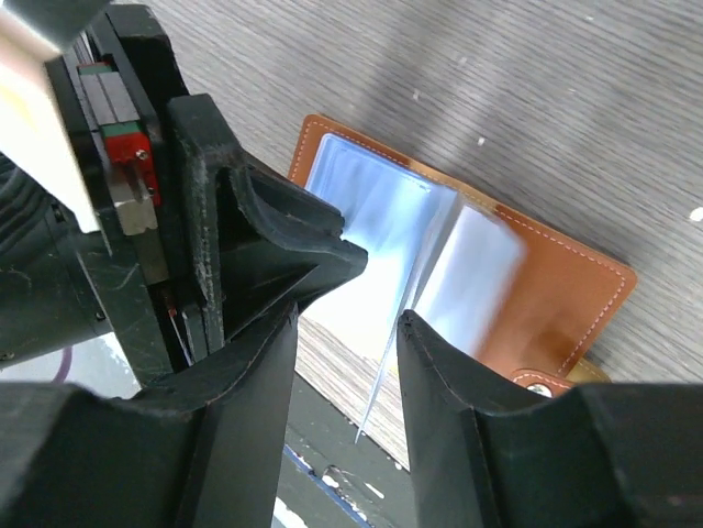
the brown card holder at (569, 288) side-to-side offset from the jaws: 9.0 cm to the right.
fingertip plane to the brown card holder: 2.1 cm.
